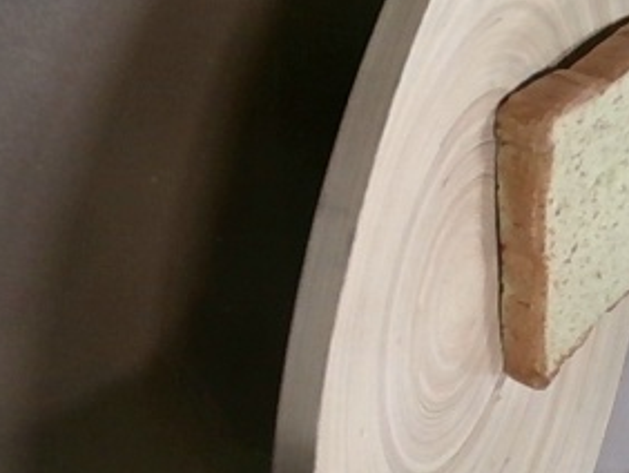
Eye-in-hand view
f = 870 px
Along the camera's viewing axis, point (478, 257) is 278 mm out.
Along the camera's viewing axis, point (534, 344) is 298 mm out.
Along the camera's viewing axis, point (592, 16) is 294 mm out.
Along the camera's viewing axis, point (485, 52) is 239 mm out.
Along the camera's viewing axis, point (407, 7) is 150 mm out.
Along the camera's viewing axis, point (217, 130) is 179 mm out.
